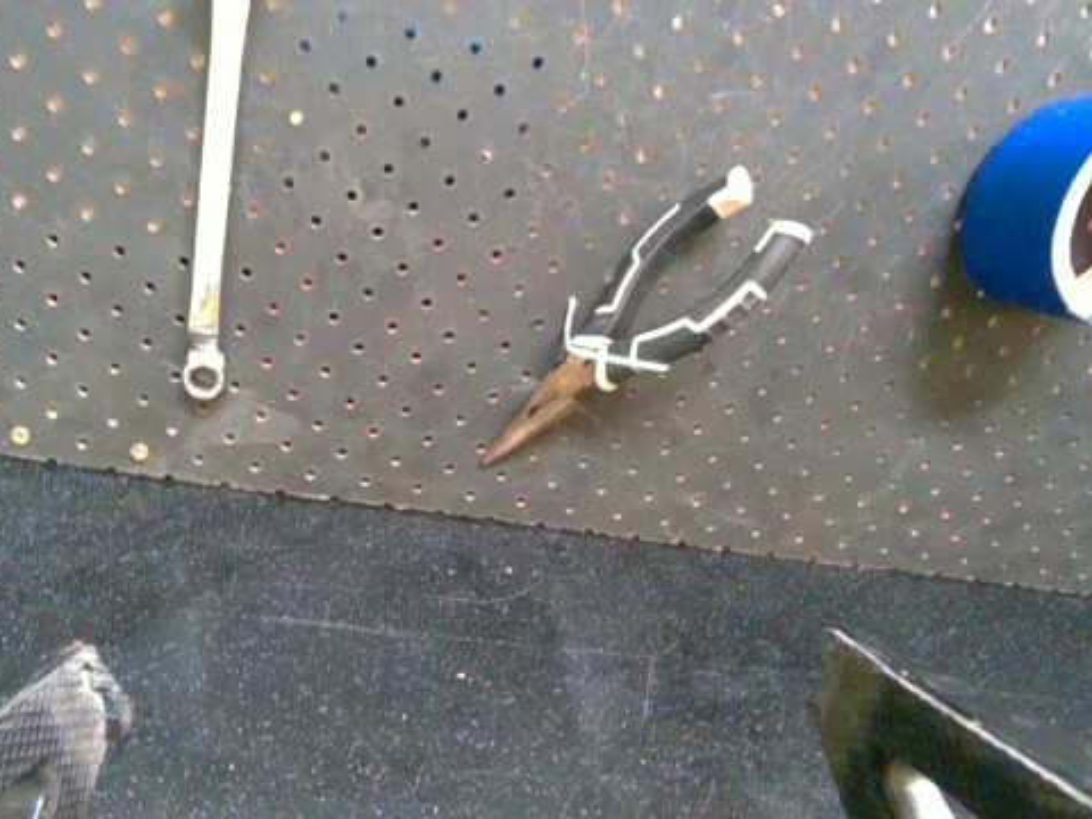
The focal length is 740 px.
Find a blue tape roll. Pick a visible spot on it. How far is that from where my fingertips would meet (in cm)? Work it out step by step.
Where the fingertips would meet: pixel (443, 684), depth ≈ 9.6 cm
Blue tape roll: pixel (1040, 167), depth ≈ 29.1 cm
Forward = object depth - fingertip depth = 29.1 - 9.6 = 19.5 cm
Right of the fingertips ≈ 23.9 cm
Down from the fingertips ≈ -13.3 cm
Straight-line distance = sqrt(forward^2 + right^2 + down^2) = sqrt(19.5^2 + 23.9^2 + (-13.3)^2) = 33.6 cm
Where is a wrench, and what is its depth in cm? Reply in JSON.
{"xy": [212, 203], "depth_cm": 29.2}
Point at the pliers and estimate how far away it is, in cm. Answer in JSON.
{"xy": [610, 353], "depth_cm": 31.9}
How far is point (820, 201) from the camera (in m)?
0.318
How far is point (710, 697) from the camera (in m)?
0.299
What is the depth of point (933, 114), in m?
0.309
